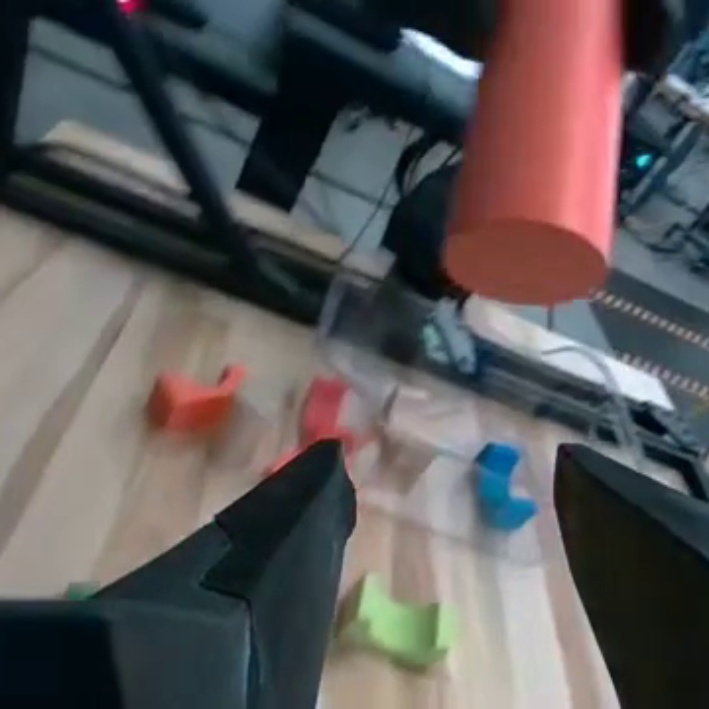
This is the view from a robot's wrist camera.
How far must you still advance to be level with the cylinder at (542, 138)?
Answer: 16 millimeters.
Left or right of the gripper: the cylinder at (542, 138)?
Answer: Right.
